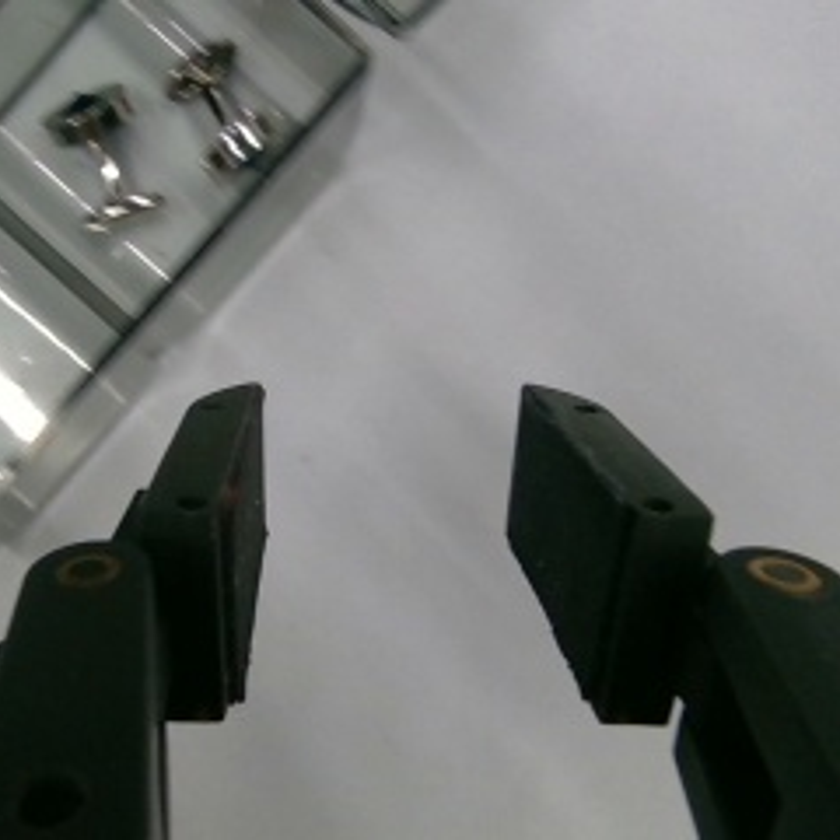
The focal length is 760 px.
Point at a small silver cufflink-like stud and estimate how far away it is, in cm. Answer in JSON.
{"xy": [197, 78], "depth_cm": 15.5}
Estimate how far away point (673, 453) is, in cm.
16.3
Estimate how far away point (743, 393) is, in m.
0.16
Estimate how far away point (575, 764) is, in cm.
16.9
